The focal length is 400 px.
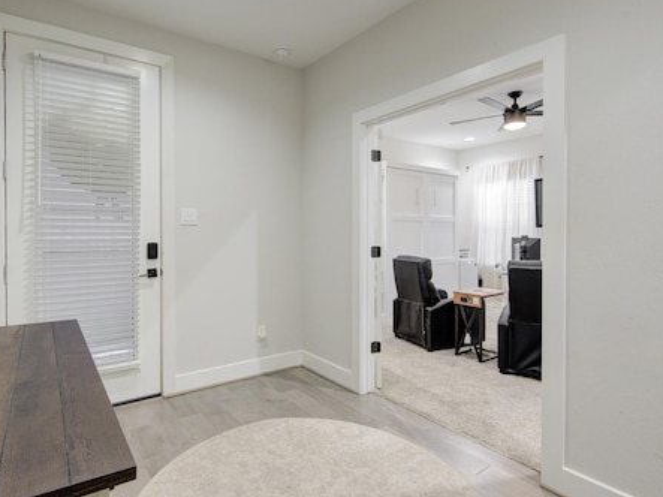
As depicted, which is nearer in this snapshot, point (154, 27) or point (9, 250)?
point (9, 250)

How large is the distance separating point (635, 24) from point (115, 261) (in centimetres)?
301

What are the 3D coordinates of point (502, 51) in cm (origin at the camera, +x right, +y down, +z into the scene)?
(87, -102, 218)

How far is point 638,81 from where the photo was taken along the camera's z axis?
1.73 meters

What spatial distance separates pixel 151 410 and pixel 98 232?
1263mm

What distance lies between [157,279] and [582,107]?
2.69 meters

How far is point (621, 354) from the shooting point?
1.78 meters

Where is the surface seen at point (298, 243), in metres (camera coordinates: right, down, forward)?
(-0.32, -0.05, 3.66)

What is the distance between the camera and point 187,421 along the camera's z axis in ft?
8.12

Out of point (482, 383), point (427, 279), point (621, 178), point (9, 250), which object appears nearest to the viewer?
point (621, 178)

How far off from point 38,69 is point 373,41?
2.24 meters

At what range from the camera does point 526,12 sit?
2079 millimetres

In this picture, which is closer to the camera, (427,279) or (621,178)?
(621,178)

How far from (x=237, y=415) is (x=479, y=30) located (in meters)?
2.73

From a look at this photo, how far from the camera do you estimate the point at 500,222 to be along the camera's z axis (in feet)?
22.2

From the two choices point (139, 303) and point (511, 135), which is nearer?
point (139, 303)

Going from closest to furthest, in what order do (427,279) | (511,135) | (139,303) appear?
(139,303), (427,279), (511,135)

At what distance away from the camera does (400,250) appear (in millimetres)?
6120

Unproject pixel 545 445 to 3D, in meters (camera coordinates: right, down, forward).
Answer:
(1.01, 0.94, 1.99)

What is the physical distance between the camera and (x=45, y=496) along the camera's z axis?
62 cm

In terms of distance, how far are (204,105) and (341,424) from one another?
8.26 ft

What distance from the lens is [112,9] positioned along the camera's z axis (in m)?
2.56

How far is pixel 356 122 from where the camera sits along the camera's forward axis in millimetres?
3077
